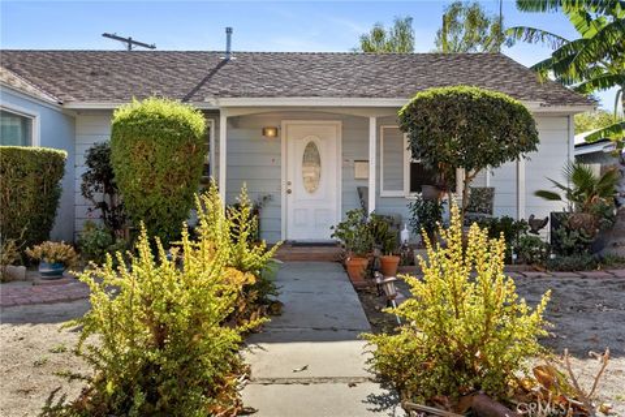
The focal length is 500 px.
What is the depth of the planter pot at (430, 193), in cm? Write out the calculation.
Edge pixels: (420, 192), (443, 192)
Physical size ~ 37.8 cm
Size in the image = 443 - 420 = 23 px
Depth = focal length * physical size / size in the image = 500 * 37.8 / 23 = 821.7 cm
